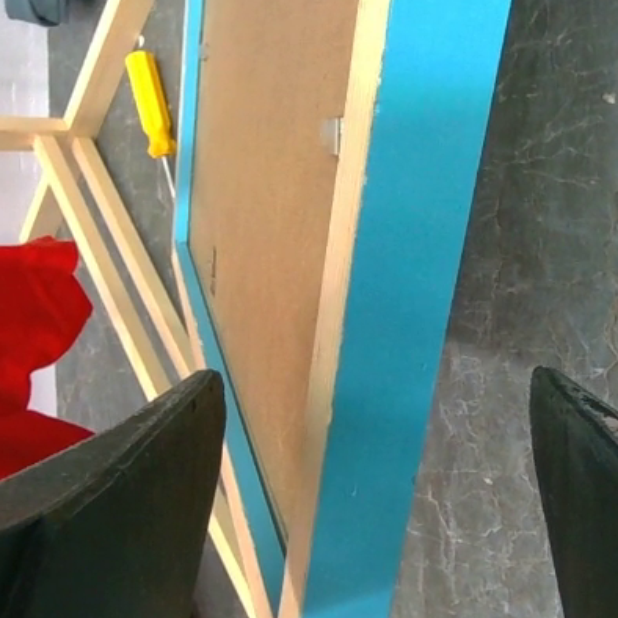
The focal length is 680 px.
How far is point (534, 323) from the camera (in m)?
0.286
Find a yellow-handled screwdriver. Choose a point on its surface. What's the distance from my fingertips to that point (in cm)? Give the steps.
Where the fingertips would meet: pixel (375, 383), depth ~ 14.9 cm
Yellow-handled screwdriver: pixel (140, 65), depth ~ 43.3 cm
Ahead = object depth - fingertip depth = 43.3 - 14.9 = 28.4 cm
Right of the fingertips ~ -15.5 cm
Down from the fingertips ~ -16.8 cm
Straight-line distance = sqrt(ahead**2 + right**2 + down**2) = sqrt(28.4**2 + (-15.5)**2 + (-16.8)**2) = 36.5 cm
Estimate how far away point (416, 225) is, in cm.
11.1
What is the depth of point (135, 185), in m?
0.487
